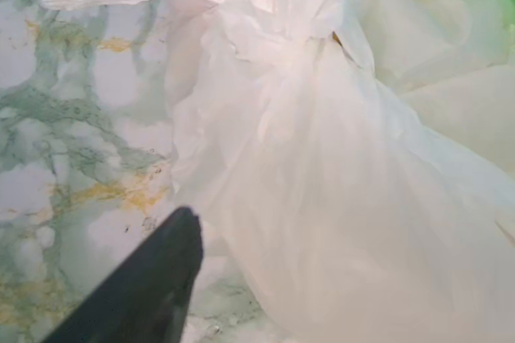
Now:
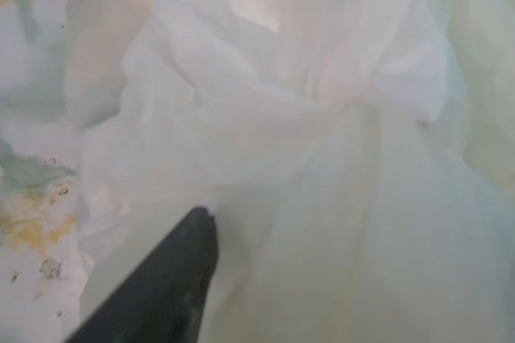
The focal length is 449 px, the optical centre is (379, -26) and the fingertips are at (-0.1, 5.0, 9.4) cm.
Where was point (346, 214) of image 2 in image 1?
[303, 90]
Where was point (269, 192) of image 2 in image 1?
[267, 88]
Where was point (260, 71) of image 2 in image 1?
[264, 28]
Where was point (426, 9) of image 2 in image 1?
out of view
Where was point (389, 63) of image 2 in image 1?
[319, 14]
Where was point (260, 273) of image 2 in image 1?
[260, 135]
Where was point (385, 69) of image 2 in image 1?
[317, 17]
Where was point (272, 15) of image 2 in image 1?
[270, 4]
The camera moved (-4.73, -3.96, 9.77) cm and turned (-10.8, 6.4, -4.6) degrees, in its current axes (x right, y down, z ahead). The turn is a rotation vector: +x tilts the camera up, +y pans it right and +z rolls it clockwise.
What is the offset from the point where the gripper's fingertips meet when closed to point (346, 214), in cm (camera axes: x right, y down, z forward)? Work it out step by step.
In image 1: (303, 90)
Lens distortion: small
With the camera's turn undone = (303, 90) rotated by (10.8, -6.4, 4.6) degrees = (247, -4)
Shift in y = -4 − 214 = -218 px
Pixels from centre = -4 − (-26) = 22 px
Depth = (focal length × move down − pixels from centre × move ahead) ÷ shift = (449 × (-3.96) − 22 × 9.77) ÷ (-218) = (-1778.04 − 214.94) ÷ (-218) = -1992.98 ÷ (-218) = 9.1 cm
Right of the camera ≈ -0.7 cm
Down from the camera ≈ 4.6 cm
From the fingertips = (right, down, depth) − fingertips = (-0.7, 4.6, 9.1) − (-0.1, 5.0, 9.4) = (-0.6, -0.4, -0.3) cm
If I closed now, would that point be between the fingertips? yes
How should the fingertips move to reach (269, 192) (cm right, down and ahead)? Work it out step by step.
In image 1: (267, 88)
Lens distortion: small
With the camera's turn undone = (267, 88) rotated by (10.8, -6.4, 4.6) degrees = (210, -8)
Shift in y = -8 − 192 = -200 px
Pixels from centre = -8 − (-26) = 18 px
Depth = (focal length × move down − pixels from centre × move ahead) ÷ shift = (449 × (-3.96) − 18 × 9.77) ÷ (-200) = (-1778.04 − 175.86) ÷ (-200) = -1953.9 ÷ (-200) = 9.8 cm
Right of the camera ≈ -2.4 cm
Down from the camera ≈ 4.5 cm
From the fingertips = (right, down, depth) − fingertips = (-2.4, 4.5, 9.8) − (-0.1, 5.0, 9.4) = (-2.3, -0.5, 0.4) cm
If I closed now, would that point be between the fingertips? maybe
